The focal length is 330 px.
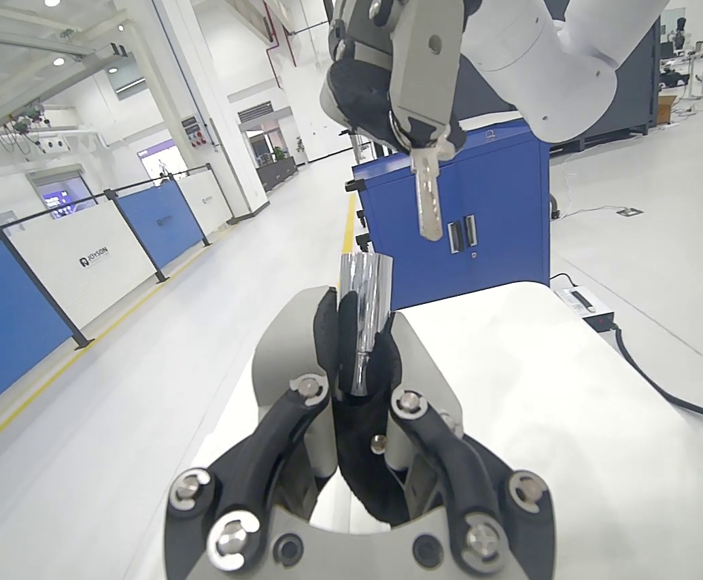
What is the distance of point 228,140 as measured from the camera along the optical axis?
5.734 m

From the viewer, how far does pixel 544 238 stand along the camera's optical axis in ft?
3.754

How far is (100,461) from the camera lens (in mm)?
1458

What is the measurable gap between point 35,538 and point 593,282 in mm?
2794

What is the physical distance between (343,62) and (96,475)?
1933mm

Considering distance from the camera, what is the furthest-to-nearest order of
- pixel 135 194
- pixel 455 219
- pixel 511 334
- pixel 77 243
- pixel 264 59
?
pixel 264 59 > pixel 135 194 > pixel 77 243 > pixel 455 219 > pixel 511 334

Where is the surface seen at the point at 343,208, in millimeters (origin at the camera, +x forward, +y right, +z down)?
(4621, -115, -1120)

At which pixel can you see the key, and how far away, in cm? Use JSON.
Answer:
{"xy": [426, 195], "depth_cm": 11.9}

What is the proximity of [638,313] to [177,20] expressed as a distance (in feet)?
20.361

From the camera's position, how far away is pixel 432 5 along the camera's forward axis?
11.2 centimetres

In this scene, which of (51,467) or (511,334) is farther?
(51,467)

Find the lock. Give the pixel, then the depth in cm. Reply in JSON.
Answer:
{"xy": [365, 292], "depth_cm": 11.5}

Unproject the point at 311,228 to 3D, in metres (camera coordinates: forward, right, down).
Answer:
(4.223, -0.510, -0.776)

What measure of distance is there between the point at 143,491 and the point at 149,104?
639.8 cm

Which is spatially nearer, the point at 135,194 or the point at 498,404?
the point at 498,404

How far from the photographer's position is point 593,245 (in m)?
1.924

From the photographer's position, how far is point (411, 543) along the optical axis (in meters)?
0.056

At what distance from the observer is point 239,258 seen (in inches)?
156.54

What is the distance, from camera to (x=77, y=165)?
524.3 cm
